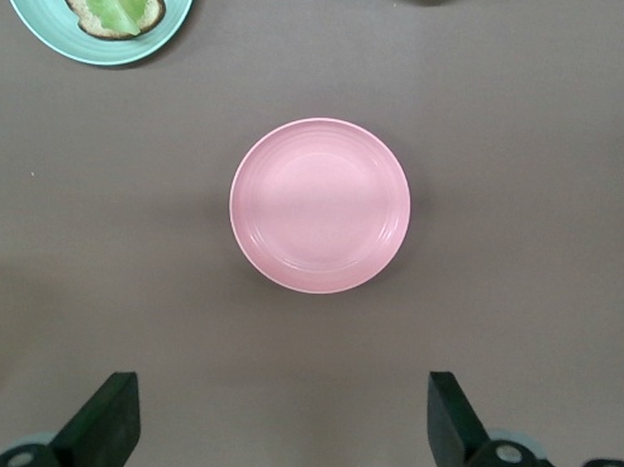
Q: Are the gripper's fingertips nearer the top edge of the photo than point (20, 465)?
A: Yes.
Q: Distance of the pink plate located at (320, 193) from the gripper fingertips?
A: About 40.2 centimetres.
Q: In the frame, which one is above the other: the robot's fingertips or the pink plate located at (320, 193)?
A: The pink plate located at (320, 193).
